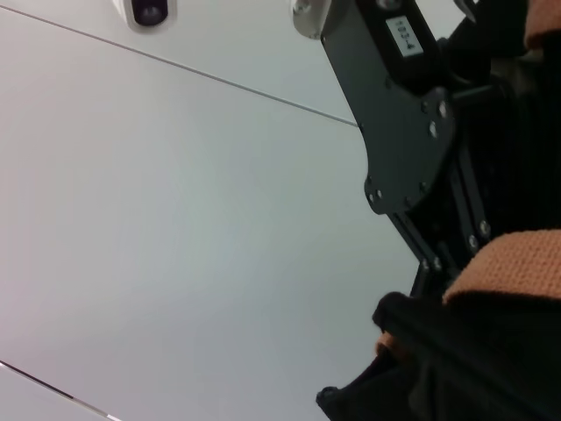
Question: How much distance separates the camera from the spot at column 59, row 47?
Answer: 62.0 cm or so.

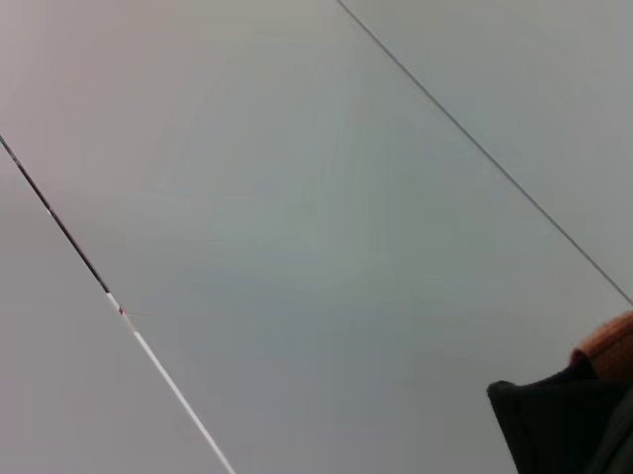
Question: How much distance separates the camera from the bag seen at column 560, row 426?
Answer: 18.0 cm or so.

